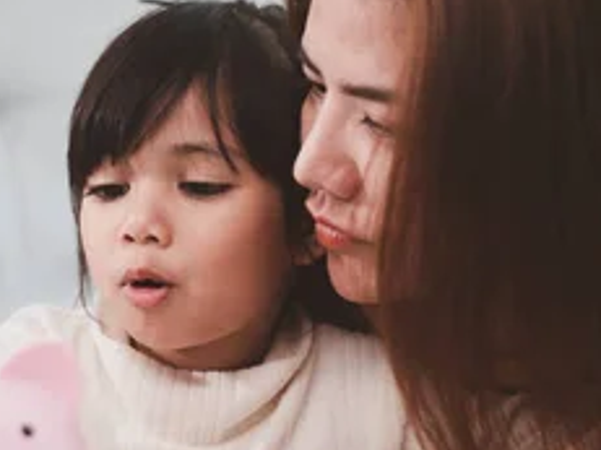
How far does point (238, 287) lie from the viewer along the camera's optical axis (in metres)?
1.13

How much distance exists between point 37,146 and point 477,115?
1.65m

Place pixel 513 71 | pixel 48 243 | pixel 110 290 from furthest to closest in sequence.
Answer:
pixel 48 243, pixel 110 290, pixel 513 71

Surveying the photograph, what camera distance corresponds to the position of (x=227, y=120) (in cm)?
114

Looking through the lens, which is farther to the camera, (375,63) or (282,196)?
(282,196)

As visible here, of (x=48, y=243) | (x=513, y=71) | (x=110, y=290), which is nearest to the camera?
(x=513, y=71)

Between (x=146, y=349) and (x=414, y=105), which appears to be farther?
(x=146, y=349)

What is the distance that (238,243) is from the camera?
112 centimetres

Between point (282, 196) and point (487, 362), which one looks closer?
point (487, 362)

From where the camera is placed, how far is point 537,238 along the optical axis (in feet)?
3.02

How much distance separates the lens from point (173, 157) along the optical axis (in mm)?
1131

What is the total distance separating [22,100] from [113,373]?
1.41 m

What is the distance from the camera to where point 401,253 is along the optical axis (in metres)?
0.94

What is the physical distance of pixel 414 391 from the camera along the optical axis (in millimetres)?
951

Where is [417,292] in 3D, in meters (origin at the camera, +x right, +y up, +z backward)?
(0.06, -0.03, -0.94)

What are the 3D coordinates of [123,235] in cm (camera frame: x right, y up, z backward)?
(-11, -1, -111)

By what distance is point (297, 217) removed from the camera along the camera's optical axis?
3.83ft

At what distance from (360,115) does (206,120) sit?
0.17 meters

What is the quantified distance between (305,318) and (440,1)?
1.16ft

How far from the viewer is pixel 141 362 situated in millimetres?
1180

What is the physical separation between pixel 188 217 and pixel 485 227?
0.85ft

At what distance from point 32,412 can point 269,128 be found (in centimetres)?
39

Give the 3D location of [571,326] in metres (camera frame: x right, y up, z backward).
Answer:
(0.14, -0.05, -0.93)
